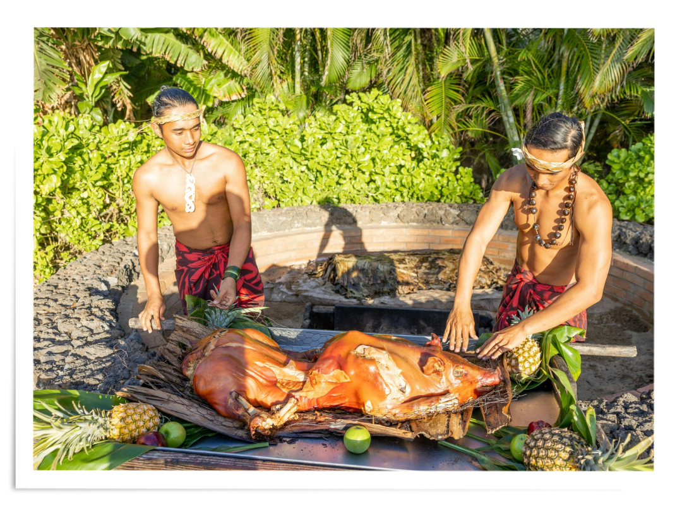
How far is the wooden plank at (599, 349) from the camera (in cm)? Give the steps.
Endpoints: (573, 348), (637, 351)
Real size ≈ 37.2 cm
Size in the image = √((637 − 573)² + (351 − 348)²) = 64 px
Focal length ≈ 500 px
Depth = focal length × real size / size in the image = 500 × 37.2 / 64 = 290.6 cm
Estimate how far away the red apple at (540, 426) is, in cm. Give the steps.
Endpoints: (526, 433), (550, 424)
Real size ≈ 13.1 cm
Size in the image = √((550 − 526)² + (433 − 424)²) = 26 px
Depth = focal length × real size / size in the image = 500 × 13.1 / 26 = 251.9 cm
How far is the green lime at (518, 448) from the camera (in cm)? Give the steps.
Endpoints: (522, 433), (517, 461)
Real size ≈ 14.0 cm
Size in the image = √((522 − 517)² + (461 − 433)²) = 28 px
Depth = focal length × real size / size in the image = 500 × 14.0 / 28 = 250.0 cm
